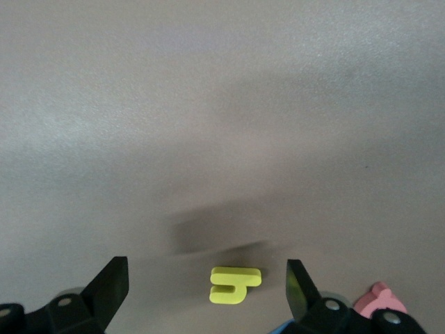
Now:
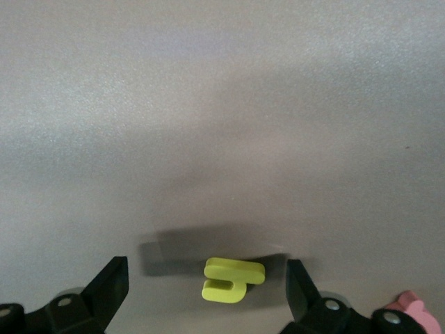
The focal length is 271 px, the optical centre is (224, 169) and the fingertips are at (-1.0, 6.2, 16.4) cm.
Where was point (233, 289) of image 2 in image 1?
[236, 291]
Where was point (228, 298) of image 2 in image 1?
[231, 300]
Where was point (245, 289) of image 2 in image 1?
[245, 292]
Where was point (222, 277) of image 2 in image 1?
[226, 283]
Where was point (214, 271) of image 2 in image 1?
[219, 278]
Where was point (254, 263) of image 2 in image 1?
[253, 268]
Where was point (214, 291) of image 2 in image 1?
[219, 295]
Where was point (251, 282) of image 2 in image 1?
[250, 284]
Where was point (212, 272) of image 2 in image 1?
[217, 279]
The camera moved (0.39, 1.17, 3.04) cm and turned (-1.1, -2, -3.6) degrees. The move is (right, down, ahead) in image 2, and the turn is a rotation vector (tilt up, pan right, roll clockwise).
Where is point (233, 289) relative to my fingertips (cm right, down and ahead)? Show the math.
In image 1: (236, 291)
Lens distortion: small
Corrected for the turn = (236, 291) rotated by (1.1, 2, 3.6) degrees = (238, 286)
Parallax in x = 238 − 233 = 5 px, too small to triangulate
Depth ≈ 15.0 cm
Right of the camera = (x − centre x) × depth / focal length = (233 − 224) × 15.0 / 271 = 0.5 cm
Down from the camera = (y − centre y) × depth / focal length = (289 − 169) × 15.0 / 271 = 6.6 cm
Offset = (right, down, depth) − fingertips = (0.5, 6.6, 15.0) − (-1.0, 6.2, 16.4) = (1.5, 0.4, -1.4) cm
Would closing now pinch that exact spot? yes
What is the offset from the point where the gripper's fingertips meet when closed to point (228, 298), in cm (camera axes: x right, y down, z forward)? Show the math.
In image 1: (231, 300)
Lens distortion: small
Corrected for the turn = (231, 300) rotated by (1.1, 2, 3.6) degrees = (232, 294)
Parallax in x = 232 − 228 = 4 px, too small to triangulate
Depth ≈ 15.1 cm
Right of the camera = (x − centre x) × depth / focal length = (228 − 224) × 15.1 / 271 = 0.2 cm
Down from the camera = (y − centre y) × depth / focal length = (298 − 169) × 15.1 / 271 = 7.2 cm
Offset = (right, down, depth) − fingertips = (0.2, 7.2, 15.1) − (-1.0, 6.2, 16.4) = (1.2, 1.0, -1.3) cm
Would closing now pinch that exact spot? yes
